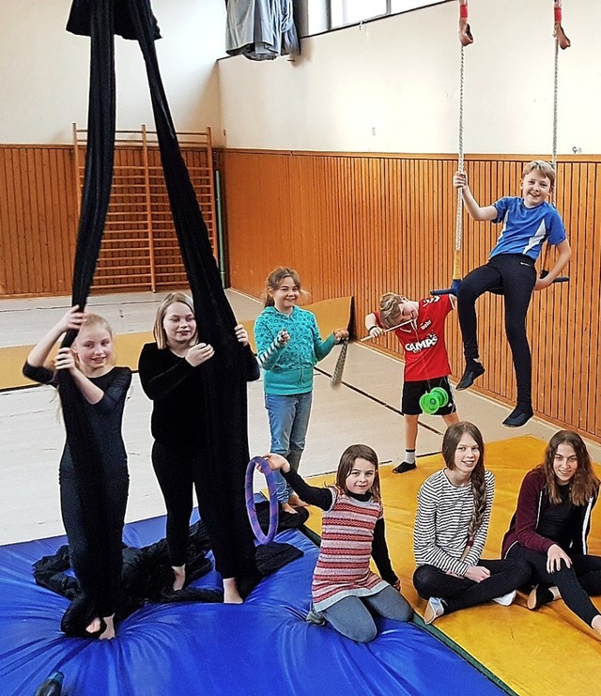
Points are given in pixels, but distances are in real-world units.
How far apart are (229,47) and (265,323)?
6.10m

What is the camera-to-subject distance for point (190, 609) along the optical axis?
3.44 metres

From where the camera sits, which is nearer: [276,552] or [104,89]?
[104,89]

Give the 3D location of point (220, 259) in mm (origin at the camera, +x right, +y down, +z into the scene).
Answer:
(-1150, -1265, 11523)

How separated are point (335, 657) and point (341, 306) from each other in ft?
19.0

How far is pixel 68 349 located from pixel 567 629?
7.34ft

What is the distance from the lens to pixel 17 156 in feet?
35.1

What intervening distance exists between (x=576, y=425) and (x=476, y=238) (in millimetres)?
1730

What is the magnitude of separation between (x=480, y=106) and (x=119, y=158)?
624 centimetres

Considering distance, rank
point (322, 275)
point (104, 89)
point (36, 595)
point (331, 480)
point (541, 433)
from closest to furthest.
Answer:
point (104, 89), point (36, 595), point (331, 480), point (541, 433), point (322, 275)

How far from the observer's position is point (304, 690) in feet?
9.39

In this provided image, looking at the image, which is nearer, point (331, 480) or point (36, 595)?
point (36, 595)

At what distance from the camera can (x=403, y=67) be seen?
23.5 feet

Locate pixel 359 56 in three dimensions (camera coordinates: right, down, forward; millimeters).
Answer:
(572, -2838, 7840)

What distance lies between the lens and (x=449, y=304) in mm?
4484

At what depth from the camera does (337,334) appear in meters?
4.09

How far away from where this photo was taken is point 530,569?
11.2 feet

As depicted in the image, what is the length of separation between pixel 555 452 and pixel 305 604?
1.24 metres

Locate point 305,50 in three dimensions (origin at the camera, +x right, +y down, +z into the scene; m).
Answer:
(0.06, -3.30, 8.91)

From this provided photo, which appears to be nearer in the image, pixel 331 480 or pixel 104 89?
pixel 104 89

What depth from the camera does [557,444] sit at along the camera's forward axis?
3.35m

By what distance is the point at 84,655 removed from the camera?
3.10 m

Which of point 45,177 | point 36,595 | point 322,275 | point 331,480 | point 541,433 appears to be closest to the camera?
point 36,595
